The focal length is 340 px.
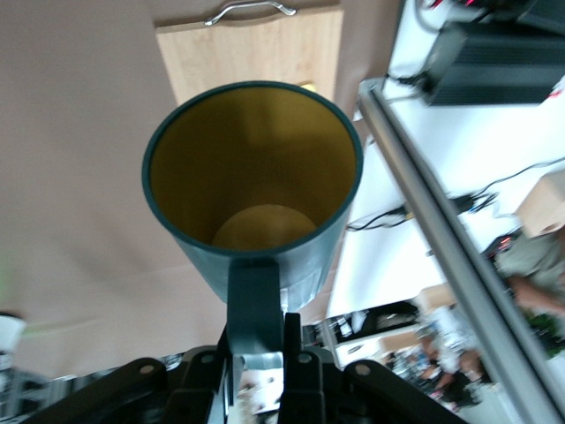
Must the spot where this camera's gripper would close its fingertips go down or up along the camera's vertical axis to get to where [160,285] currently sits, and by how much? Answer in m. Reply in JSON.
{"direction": "down", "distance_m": 0.135}

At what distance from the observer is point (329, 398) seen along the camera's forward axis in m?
0.107

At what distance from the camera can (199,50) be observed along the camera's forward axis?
439 mm

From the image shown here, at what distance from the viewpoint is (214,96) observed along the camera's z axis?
139 mm

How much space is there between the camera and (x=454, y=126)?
2.299 ft

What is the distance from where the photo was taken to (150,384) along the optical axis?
10.6 cm

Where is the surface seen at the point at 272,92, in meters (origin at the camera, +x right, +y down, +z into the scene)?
(-0.005, -0.051, 0.142)

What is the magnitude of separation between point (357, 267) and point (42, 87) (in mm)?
980

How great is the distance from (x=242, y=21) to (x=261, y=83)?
0.351 meters

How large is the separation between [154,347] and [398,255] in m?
1.021

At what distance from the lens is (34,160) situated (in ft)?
1.760

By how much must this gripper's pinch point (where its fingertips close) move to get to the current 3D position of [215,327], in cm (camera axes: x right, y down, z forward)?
(-26.2, 37.4, 117.3)

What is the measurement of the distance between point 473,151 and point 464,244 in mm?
485

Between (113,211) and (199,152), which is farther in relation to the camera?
(113,211)

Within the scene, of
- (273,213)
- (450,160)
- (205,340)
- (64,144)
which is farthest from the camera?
(205,340)

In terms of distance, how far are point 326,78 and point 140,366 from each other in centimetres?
49.1

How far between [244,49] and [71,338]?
1.126 metres

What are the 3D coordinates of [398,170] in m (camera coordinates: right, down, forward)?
(0.159, -0.063, 0.480)

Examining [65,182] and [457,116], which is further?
[457,116]

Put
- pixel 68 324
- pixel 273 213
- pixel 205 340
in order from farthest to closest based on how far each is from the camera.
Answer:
1. pixel 205 340
2. pixel 68 324
3. pixel 273 213

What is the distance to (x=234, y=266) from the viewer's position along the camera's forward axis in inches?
4.35

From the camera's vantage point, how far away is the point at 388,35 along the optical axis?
49.7 centimetres

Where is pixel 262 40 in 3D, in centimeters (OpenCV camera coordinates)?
(-3.0, -23.0, 44.6)

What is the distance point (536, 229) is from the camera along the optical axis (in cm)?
103.9

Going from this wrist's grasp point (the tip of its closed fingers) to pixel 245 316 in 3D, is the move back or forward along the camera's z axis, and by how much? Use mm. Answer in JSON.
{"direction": "back", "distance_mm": 58}

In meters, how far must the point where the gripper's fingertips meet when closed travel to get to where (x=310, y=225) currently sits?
0.070

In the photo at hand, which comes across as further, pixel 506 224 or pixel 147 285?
pixel 506 224
